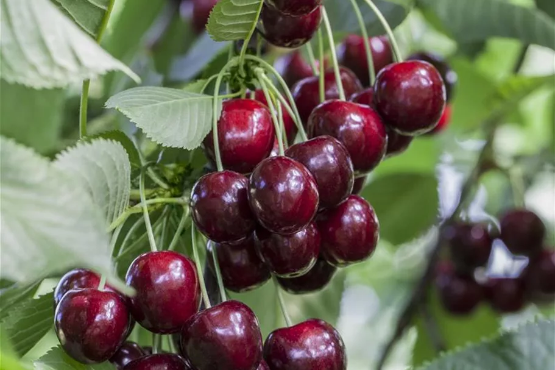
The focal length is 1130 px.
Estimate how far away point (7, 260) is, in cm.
27.1
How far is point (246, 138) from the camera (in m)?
0.36
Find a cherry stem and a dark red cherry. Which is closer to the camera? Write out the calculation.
Cherry stem: at (334, 54), depth ≈ 39.0 cm
Dark red cherry: at (163, 291), depth ≈ 33.4 cm
Comparison: 33.4 < 39.0
Answer: dark red cherry
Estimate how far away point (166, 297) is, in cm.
33.4
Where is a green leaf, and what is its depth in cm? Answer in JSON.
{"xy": [167, 114], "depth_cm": 36.4}
